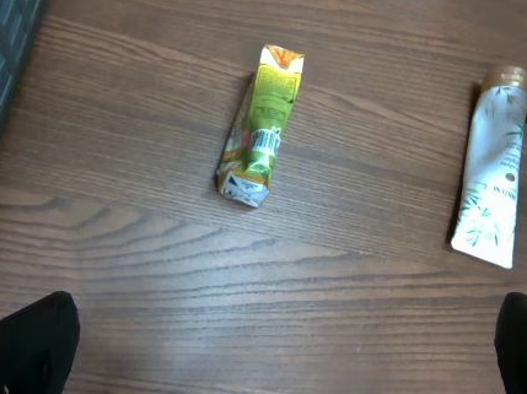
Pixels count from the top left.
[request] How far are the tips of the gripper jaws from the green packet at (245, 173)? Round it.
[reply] 22 cm
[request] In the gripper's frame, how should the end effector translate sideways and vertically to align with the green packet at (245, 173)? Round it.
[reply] 3 cm to the left; 6 cm down
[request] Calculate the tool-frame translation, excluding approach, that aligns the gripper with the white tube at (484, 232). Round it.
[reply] 20 cm to the right; 15 cm down
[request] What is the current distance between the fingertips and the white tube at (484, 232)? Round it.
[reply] 36 cm
